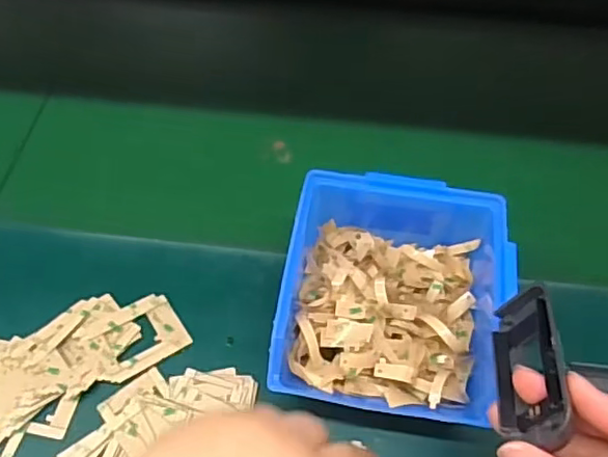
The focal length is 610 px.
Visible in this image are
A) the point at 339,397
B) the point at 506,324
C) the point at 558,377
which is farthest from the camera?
the point at 339,397

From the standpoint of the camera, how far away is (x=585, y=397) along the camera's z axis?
0.23 meters

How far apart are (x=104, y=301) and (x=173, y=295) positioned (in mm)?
43

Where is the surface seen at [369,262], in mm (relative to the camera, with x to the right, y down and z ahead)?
(41, 21, 383)

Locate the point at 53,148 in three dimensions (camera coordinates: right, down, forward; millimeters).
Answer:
(-195, -63, 477)

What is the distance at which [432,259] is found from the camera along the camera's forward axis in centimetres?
39.6

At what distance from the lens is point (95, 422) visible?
35.0 cm

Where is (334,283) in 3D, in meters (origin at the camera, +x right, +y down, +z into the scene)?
(0.018, 0.032, 0.362)

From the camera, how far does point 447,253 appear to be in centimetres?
40.2

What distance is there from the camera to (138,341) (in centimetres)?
37.7

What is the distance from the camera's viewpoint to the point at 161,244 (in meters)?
0.41

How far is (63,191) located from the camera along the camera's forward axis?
0.47 m

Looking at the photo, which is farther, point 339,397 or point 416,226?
point 416,226

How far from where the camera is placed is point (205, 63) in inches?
52.04

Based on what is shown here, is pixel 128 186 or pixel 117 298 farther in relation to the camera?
pixel 128 186

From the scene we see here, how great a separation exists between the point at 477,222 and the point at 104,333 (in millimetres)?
241

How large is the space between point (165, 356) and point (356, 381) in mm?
121

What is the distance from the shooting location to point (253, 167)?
18.67 inches

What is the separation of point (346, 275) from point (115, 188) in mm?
208

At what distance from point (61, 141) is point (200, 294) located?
184 mm

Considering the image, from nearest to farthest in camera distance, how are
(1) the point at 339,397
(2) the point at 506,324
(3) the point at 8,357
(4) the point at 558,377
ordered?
(4) the point at 558,377
(2) the point at 506,324
(1) the point at 339,397
(3) the point at 8,357

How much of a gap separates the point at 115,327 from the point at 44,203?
140 mm
